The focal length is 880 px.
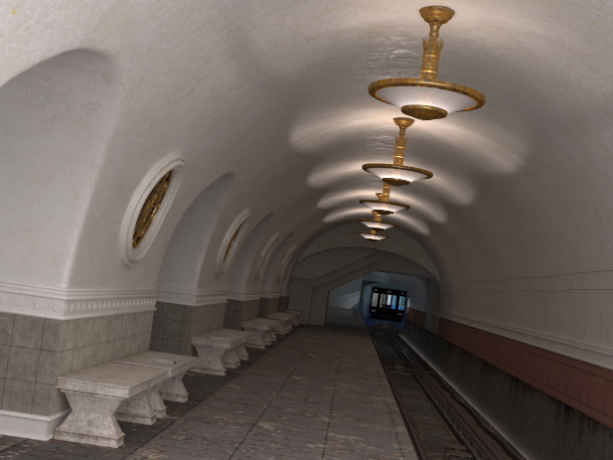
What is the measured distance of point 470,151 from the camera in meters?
13.3

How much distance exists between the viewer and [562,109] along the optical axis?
355 inches

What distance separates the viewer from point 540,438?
14.5 metres

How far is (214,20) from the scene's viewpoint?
6579mm

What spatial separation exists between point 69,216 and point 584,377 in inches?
307

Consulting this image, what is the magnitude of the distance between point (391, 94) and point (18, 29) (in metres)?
3.61

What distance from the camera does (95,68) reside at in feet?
20.1

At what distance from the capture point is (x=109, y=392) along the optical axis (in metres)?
7.14

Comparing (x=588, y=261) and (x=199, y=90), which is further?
(x=588, y=261)

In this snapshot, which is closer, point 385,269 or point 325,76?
point 325,76

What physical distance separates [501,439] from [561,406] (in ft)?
14.0

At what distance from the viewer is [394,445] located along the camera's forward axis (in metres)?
9.03

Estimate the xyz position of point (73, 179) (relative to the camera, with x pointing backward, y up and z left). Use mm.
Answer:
(-7061, 406, 1872)

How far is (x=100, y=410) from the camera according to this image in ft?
23.7

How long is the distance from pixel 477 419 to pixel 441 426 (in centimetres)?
99

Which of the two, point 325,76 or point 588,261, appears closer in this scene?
point 325,76

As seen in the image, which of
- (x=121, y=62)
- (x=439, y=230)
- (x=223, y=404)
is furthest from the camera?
(x=439, y=230)

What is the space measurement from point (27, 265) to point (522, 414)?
37.3 ft

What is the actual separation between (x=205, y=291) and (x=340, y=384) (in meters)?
2.61

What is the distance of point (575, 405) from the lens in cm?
1226

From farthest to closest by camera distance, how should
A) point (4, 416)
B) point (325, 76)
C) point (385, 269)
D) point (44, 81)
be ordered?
point (385, 269)
point (325, 76)
point (4, 416)
point (44, 81)

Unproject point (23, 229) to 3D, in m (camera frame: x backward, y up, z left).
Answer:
(-7.18, 0.01, 2.31)

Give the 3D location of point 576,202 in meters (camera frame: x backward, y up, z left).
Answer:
(-11.07, 0.35, -3.39)
